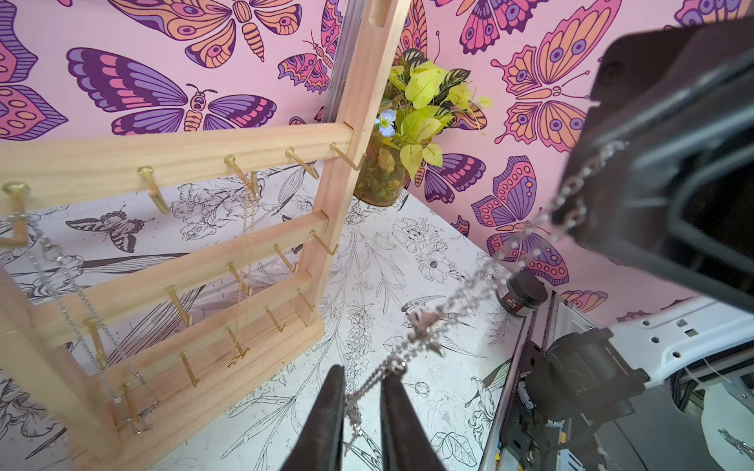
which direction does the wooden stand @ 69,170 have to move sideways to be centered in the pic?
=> Right.
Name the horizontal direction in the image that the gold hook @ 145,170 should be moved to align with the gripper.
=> Right.
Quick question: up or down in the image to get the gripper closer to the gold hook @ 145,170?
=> Up.
